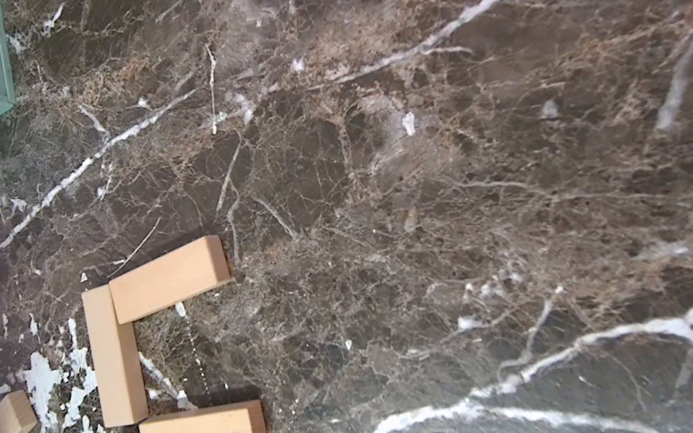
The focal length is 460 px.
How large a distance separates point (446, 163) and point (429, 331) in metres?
0.082

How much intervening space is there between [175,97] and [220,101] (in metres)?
0.038

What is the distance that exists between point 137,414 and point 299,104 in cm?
22.5

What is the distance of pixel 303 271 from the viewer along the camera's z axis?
0.274m

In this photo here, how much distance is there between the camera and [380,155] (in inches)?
9.99

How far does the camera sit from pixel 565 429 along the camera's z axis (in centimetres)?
22.3

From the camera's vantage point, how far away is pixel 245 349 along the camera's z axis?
0.292 meters

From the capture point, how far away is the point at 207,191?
0.300 m

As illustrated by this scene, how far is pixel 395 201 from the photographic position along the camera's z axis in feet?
0.825

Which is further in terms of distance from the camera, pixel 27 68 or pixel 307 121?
pixel 27 68

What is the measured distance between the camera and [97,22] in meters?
0.334

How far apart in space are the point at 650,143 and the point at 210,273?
9.40 inches

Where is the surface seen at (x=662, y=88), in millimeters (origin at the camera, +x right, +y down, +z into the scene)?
(137, -52, 204)

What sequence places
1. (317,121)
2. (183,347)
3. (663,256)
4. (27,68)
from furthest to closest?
(27,68)
(183,347)
(317,121)
(663,256)

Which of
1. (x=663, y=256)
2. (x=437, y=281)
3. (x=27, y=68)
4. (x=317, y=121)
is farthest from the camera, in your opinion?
(x=27, y=68)

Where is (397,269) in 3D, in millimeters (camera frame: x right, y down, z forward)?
(27, 26, 252)

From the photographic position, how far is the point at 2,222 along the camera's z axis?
38.4 cm

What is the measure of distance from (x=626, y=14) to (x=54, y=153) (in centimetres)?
38.6

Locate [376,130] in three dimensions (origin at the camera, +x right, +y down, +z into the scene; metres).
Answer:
(0.016, -0.044, 0.254)

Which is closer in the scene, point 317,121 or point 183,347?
point 317,121

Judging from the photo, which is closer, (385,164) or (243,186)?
(385,164)

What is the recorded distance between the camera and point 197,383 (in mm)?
308

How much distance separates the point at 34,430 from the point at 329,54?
367 mm
